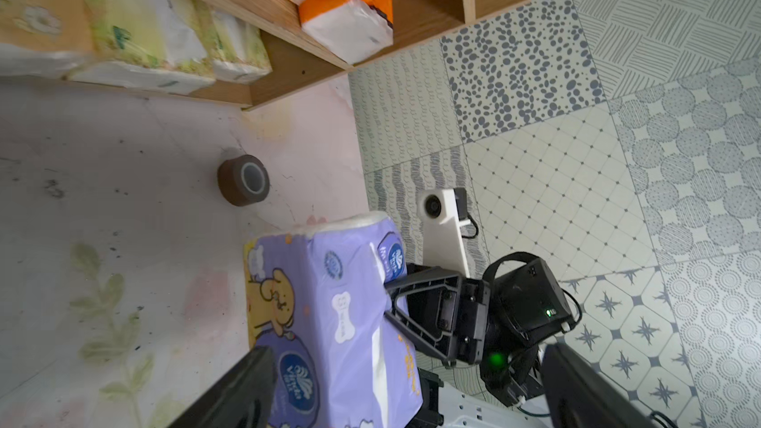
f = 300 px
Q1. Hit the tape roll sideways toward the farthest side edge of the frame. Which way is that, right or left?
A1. right

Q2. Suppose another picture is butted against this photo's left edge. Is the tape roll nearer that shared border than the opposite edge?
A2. yes

